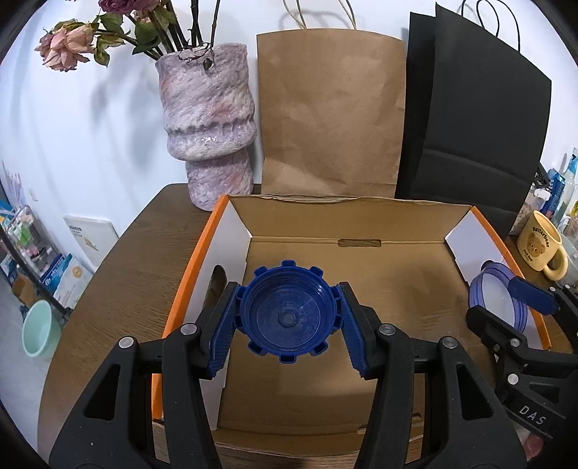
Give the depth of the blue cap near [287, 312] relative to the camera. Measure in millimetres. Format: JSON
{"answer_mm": 109}

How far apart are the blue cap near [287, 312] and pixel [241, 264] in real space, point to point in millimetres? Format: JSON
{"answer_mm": 133}

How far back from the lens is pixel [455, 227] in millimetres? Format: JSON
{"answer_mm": 248}

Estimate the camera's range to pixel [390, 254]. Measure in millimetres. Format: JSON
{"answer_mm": 257}

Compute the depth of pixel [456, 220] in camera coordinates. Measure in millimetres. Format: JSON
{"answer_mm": 242}

